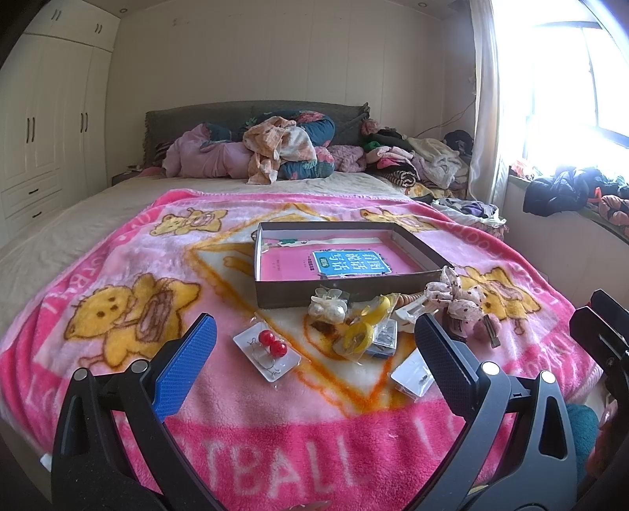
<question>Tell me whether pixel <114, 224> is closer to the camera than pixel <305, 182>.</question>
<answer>Yes</answer>
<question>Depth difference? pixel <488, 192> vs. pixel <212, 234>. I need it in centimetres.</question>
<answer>~99.8 cm</answer>
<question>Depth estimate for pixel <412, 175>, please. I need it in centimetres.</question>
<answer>~164.9 cm</answer>
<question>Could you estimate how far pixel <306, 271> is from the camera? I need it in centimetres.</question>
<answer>~38.7 cm</answer>
